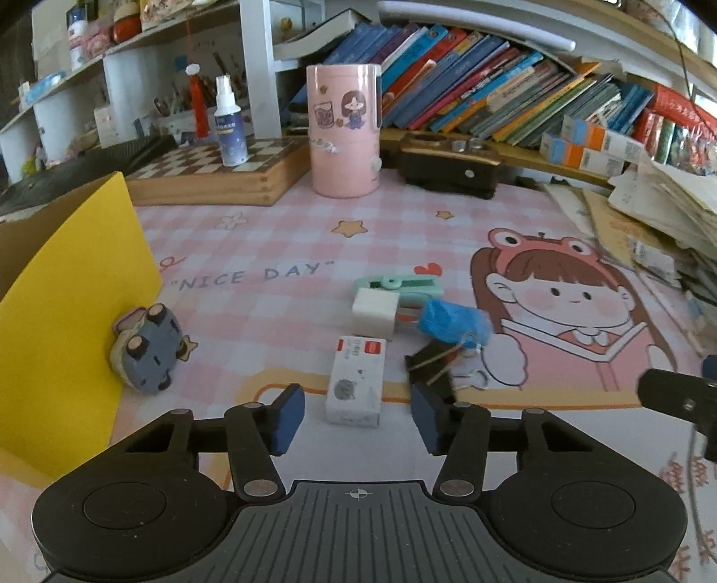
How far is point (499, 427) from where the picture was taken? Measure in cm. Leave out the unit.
8.7

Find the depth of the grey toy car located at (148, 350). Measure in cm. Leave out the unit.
17.9

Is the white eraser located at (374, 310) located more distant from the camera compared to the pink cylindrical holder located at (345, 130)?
nope

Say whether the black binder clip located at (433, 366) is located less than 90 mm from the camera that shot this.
nope

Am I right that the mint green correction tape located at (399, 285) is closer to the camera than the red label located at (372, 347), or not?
nope

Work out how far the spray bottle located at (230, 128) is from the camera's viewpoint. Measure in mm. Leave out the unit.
331

